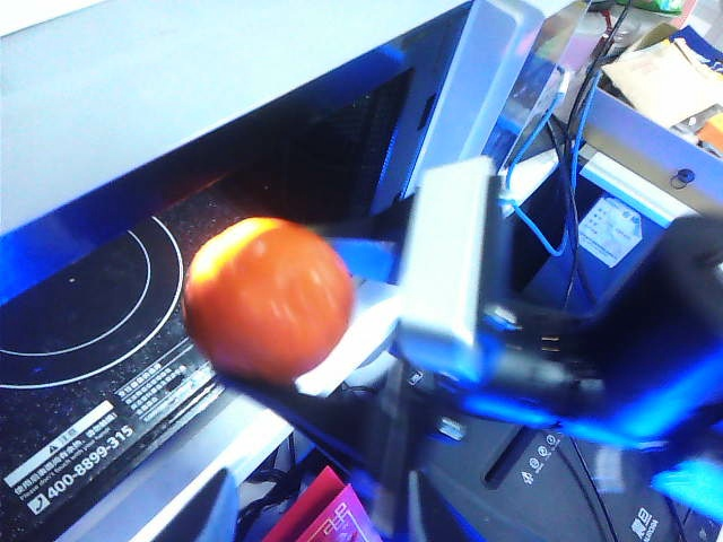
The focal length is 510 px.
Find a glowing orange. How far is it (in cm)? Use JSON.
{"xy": [269, 290], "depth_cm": 21.1}
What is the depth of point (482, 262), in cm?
14.6
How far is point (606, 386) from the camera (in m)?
0.210
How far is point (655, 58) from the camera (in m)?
0.636
